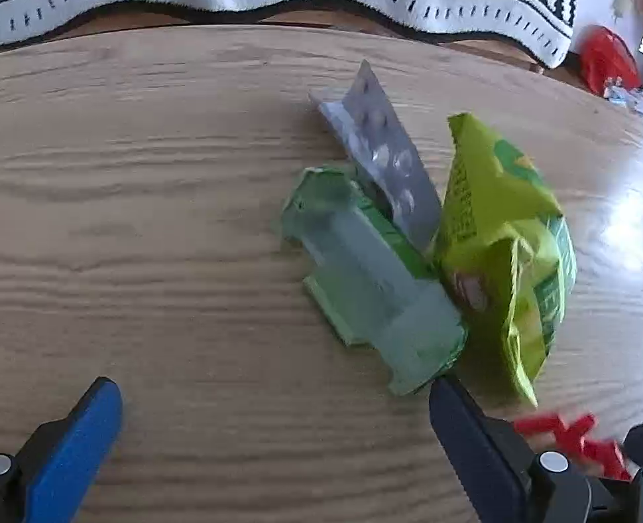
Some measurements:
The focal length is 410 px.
Which is closer to the camera if you compare the spot at (602, 113) and the spot at (85, 390)? Use a full sentence.
Of the spot at (85, 390) and the spot at (602, 113), the one nearer the lens is the spot at (85, 390).

How far back from the lens is the spot at (408, 298)? In centimeters, please. Use a full sentence.
The image puts the spot at (408, 298) at a depth of 12.2cm.

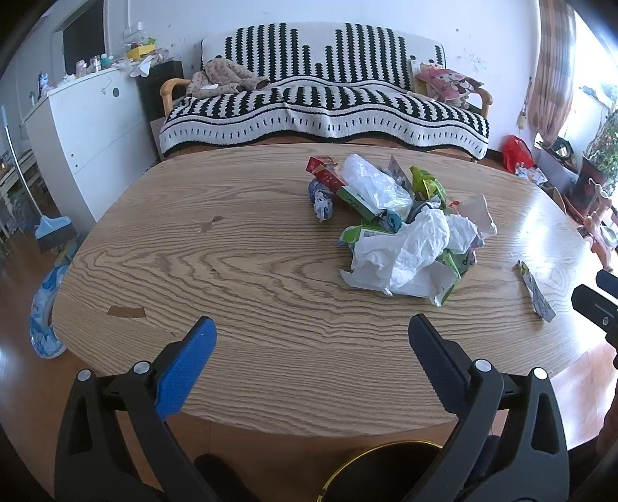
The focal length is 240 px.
Which is closer to the camera if you compare the spot at (443, 159) and the spot at (218, 328)? Use a full sentence.
Of the spot at (218, 328) and the spot at (443, 159), the one nearer the lens is the spot at (218, 328).

How far back from the lens is the spot at (304, 236)? In centimeters, please. Use a full sentence.
The image puts the spot at (304, 236) at a depth of 30.1cm.

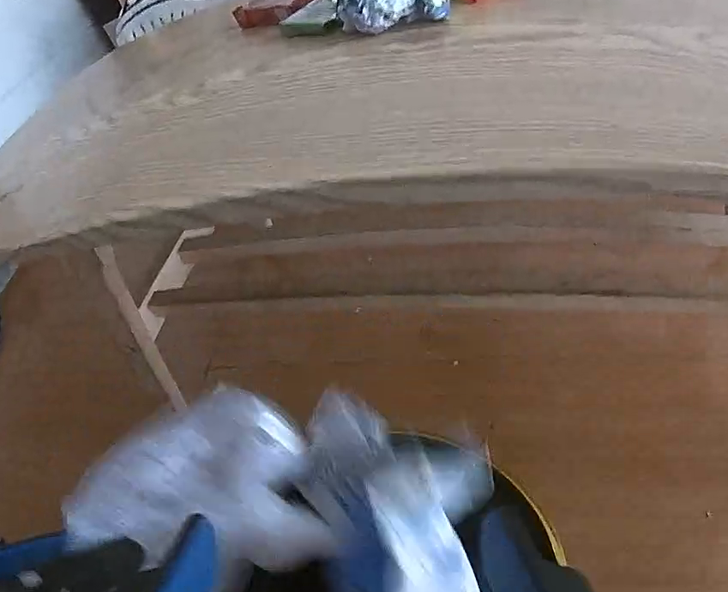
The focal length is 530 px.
Which is closer to the camera if you compare the spot at (154, 323) and the spot at (506, 150)? Use a full sentence.
Of the spot at (506, 150) and the spot at (154, 323), the one nearer the lens is the spot at (506, 150).

How far back from the lens is the spot at (326, 278)? In centimeters, please. Use a full sentence.
The image puts the spot at (326, 278) at a depth of 52.3cm.

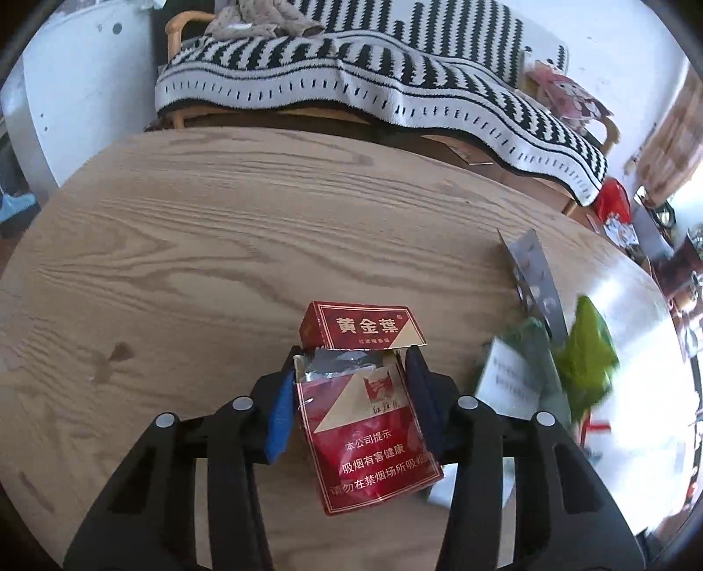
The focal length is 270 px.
Which is closer to the camera if you compare the spot at (412, 136) and the spot at (237, 442)? Use a full sentence.
Of the spot at (237, 442) and the spot at (412, 136), the one nearer the lens is the spot at (237, 442).

How far back from the lens is the spot at (185, 326)? In centimeters, please. Use a full sentence.
The image puts the spot at (185, 326) at a depth of 14.3cm.

